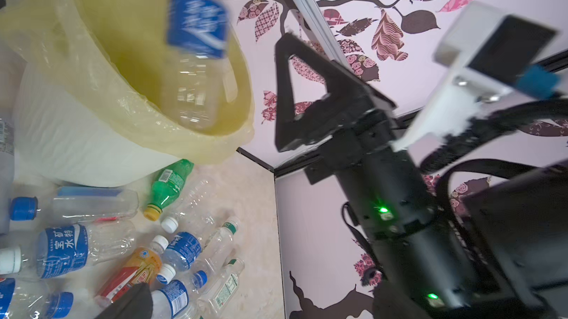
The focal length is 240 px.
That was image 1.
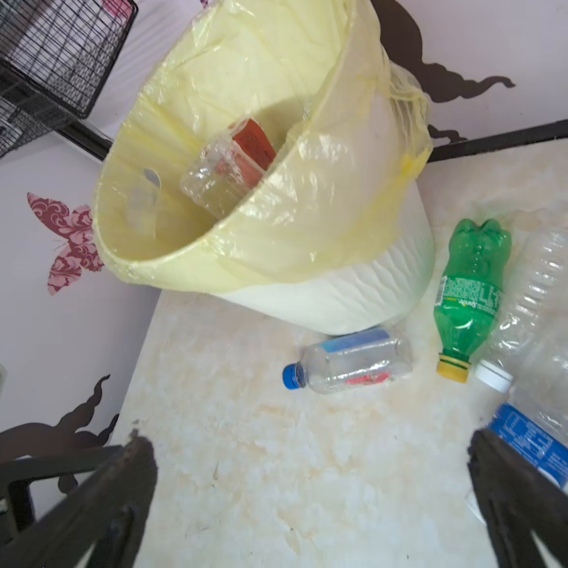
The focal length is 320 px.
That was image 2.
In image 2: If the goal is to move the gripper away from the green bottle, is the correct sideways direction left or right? Left.
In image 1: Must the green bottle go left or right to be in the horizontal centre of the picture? Right.
